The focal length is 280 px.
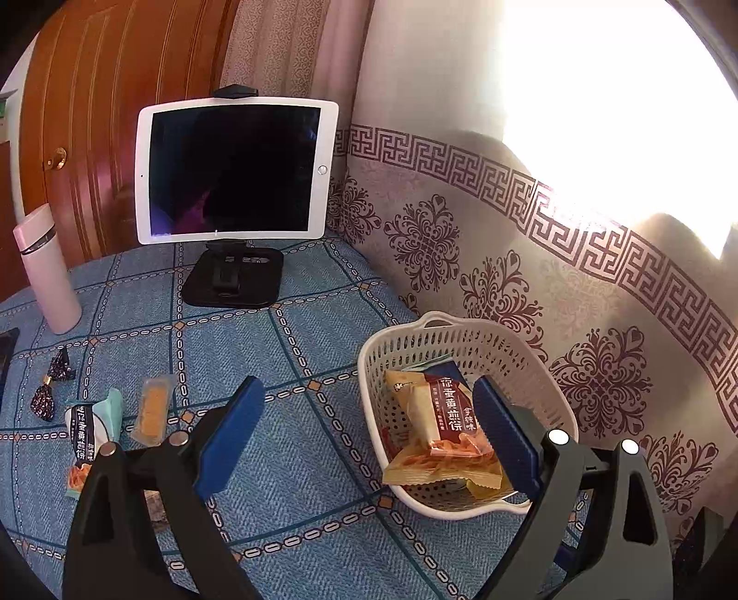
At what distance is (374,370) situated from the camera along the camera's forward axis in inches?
9.18

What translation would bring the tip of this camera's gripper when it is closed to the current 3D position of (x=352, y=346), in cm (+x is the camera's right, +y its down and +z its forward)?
(-1.5, 1.3, 17.6)

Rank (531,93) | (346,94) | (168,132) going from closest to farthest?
(531,93)
(168,132)
(346,94)

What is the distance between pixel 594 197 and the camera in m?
0.147

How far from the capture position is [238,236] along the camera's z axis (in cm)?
29.7

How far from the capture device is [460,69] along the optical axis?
0.770 ft

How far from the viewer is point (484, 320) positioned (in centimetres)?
25.6

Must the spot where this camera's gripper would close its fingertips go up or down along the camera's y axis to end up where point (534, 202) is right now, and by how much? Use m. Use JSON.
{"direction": "up", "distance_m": 0.118}

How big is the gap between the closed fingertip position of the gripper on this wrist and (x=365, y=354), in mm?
80

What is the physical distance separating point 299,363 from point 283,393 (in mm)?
39

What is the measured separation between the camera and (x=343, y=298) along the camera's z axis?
14.68 inches

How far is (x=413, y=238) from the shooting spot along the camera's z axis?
1.293 ft

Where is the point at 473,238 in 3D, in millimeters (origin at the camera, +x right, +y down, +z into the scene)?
(123, -74, 303)

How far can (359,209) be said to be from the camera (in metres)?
0.425

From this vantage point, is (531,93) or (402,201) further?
(402,201)

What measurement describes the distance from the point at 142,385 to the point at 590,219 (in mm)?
415

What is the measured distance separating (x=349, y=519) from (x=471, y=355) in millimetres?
191

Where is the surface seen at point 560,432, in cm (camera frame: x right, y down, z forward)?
(6.0, 4.0, 6.5)

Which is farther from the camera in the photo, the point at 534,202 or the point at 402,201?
the point at 402,201

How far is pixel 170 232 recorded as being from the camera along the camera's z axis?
0.869 ft

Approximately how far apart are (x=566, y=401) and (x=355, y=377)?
20.0cm

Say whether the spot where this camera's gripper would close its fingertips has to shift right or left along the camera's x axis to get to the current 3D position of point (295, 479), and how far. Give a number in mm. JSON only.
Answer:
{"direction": "left", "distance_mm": 54}

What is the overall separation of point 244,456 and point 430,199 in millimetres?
354

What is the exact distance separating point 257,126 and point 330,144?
0.280ft

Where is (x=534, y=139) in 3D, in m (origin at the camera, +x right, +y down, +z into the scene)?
(0.153, -0.149, 0.193)

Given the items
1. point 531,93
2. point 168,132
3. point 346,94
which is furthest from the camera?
point 346,94
